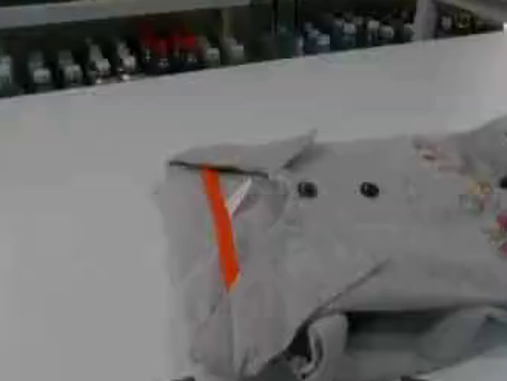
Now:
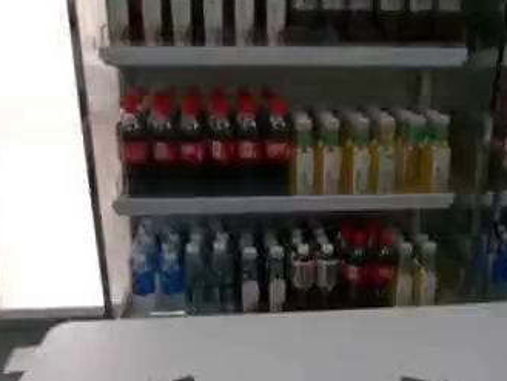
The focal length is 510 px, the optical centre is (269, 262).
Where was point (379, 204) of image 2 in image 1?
[178, 5]
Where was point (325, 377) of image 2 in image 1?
[70, 142]
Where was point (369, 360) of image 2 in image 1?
[119, 122]
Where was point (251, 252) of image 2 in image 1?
[44, 74]
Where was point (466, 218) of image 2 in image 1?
[269, 18]
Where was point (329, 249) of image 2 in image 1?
[131, 63]
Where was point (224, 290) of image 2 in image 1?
hidden
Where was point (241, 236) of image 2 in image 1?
[28, 59]
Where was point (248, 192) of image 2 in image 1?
out of view
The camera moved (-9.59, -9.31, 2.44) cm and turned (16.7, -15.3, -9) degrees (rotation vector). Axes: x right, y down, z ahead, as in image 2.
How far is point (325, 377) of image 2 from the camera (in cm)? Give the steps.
Match in image 1: (70, 142)
Lens distortion: small
Without the rotation = (70, 142) rotated by (-16.7, 15.3, 9) degrees = (227, 279)
Disparity in x = 227 - 325 = -98 px
Pixels from centre = 227 - 269 = -42 px
Depth = (focal length × move right - pixels from centre × move ahead) / disparity = (510 × (-9.59) - (-42) × 2.44) / (-98) = (-4890.9 - (-102.48)) / (-98) = -4788.42 / (-98) = 48.9 cm
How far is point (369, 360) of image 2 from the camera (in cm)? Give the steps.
Match in image 1: (119, 122)
Lens distortion: small
Without the rotation = (119, 122) rotated by (-16.7, 15.3, 9) degrees = (273, 267)
Disparity in x = 273 - 369 = -96 px
Pixels from centre = 273 - 269 = 4 px
Depth = (focal length × move right - pixels from centre × move ahead) / disparity = (510 × (-9.59) - 4 × 2.44) / (-96) = (-4890.9 - 9.76) / (-96) = -4900.66 / (-96) = 51.0 cm
